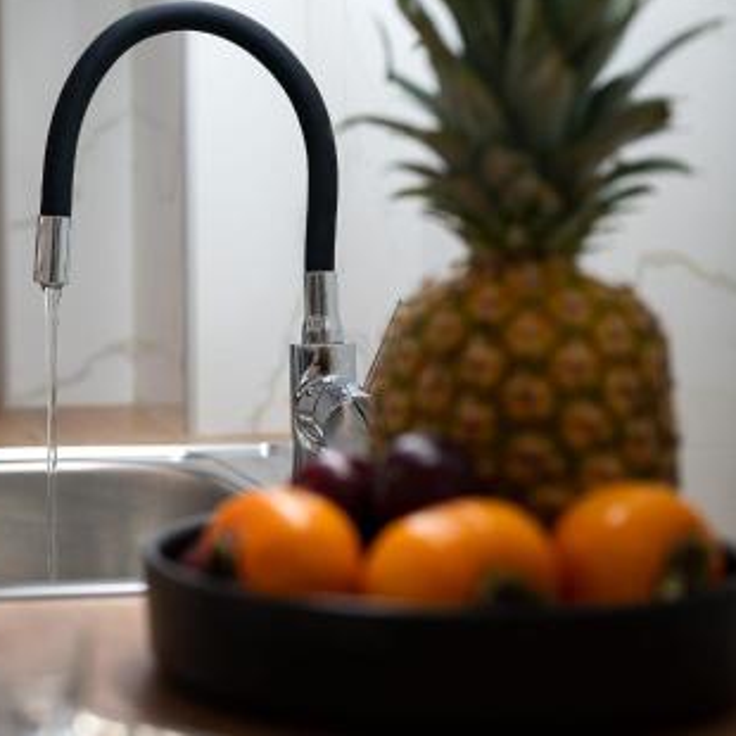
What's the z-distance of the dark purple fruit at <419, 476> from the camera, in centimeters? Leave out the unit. 89.0
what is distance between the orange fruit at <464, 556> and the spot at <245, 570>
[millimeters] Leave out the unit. 80
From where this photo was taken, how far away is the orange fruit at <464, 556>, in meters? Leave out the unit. 0.826
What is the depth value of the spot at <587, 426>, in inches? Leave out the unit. 35.5
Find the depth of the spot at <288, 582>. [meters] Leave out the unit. 0.850
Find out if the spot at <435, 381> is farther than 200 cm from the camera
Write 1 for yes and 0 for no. 0
